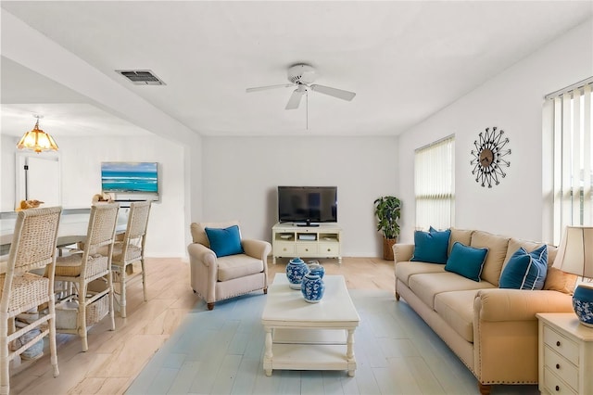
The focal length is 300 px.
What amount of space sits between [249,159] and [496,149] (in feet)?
13.5

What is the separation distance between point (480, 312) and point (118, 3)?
2899mm

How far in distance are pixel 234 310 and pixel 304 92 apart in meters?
2.35

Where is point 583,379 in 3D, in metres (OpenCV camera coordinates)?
(1.43, 0.91, 1.52)

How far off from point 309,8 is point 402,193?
4.41 m

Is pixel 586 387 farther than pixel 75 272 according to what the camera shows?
No

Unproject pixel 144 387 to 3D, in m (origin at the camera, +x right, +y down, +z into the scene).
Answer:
(-0.98, 1.22, 1.95)

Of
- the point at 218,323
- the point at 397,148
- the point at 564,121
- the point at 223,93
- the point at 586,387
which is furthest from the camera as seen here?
the point at 397,148

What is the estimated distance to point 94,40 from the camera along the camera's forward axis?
7.47 feet

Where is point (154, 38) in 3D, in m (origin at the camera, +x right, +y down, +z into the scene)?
(-1.06, -1.18, 2.25)

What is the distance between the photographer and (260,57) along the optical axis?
8.39 feet

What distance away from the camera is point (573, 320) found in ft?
5.60

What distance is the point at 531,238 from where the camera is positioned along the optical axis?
2.60 metres

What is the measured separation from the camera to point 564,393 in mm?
1632

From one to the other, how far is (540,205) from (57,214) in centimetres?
368

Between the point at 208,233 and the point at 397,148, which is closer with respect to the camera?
the point at 208,233

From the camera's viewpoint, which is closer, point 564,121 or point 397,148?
point 564,121

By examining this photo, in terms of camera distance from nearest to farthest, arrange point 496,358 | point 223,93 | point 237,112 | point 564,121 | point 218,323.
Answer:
point 496,358 → point 564,121 → point 218,323 → point 223,93 → point 237,112

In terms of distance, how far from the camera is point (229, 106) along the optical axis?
3941 mm

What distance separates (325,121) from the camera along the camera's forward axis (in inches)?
187

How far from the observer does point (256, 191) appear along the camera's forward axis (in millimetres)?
5926

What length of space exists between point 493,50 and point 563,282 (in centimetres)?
182

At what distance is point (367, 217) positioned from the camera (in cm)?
592
